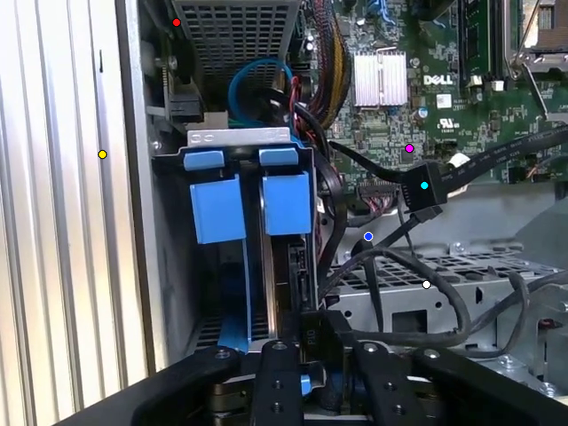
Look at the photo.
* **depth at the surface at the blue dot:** 12.2 in
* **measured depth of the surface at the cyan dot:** 4.5 in
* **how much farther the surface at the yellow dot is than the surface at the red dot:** 5.4 in
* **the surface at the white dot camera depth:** 9.1 in
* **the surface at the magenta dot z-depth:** 11.7 in
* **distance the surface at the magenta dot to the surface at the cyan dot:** 7.9 in
